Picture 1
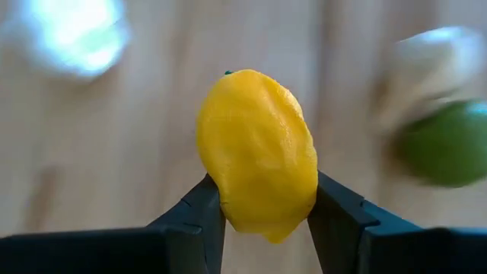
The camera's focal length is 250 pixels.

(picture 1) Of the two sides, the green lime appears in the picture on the right.
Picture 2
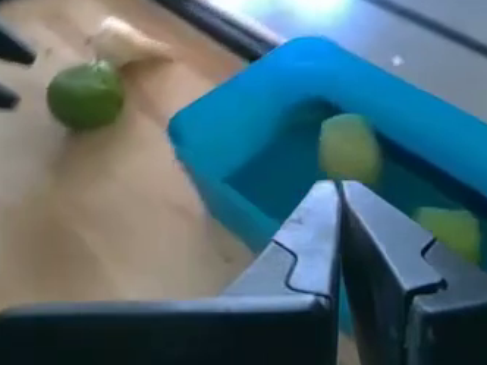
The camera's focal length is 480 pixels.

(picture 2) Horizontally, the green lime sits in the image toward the left.
